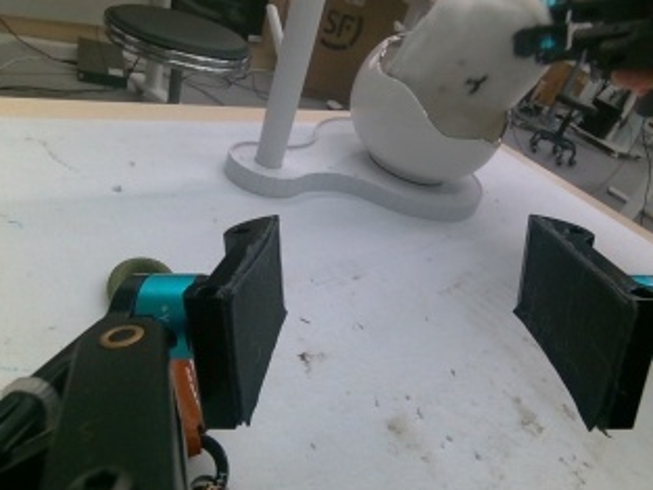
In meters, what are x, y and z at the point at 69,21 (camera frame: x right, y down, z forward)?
(-0.854, -0.748, 1.584)

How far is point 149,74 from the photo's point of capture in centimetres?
183.5

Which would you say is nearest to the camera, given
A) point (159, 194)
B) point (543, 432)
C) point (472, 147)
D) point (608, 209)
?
point (543, 432)

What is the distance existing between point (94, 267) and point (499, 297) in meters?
0.242

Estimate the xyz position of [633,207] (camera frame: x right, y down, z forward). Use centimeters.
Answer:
(174.5, -21.3, 242.7)

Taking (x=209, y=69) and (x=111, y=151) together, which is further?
(x=209, y=69)

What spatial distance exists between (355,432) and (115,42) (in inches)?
40.62

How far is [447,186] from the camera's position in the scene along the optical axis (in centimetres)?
40.3

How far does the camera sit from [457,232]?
364 millimetres

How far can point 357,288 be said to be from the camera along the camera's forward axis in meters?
0.265

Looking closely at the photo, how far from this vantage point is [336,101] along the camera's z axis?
2620 millimetres

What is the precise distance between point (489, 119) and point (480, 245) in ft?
0.342

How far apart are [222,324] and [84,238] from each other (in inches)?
7.42

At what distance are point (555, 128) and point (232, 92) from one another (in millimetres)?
2757

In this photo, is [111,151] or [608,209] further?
[608,209]

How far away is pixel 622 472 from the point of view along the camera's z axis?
0.207 metres

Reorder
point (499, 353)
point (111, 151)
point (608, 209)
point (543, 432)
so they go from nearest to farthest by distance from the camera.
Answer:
1. point (543, 432)
2. point (499, 353)
3. point (111, 151)
4. point (608, 209)

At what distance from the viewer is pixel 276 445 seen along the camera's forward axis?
173 mm

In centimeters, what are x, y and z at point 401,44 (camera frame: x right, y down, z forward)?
(6.0, -15.8, 35.4)

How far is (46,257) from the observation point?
0.217 m

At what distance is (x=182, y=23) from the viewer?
1.085 meters

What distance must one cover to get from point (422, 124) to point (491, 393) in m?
0.196

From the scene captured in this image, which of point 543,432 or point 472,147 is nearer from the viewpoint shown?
point 543,432
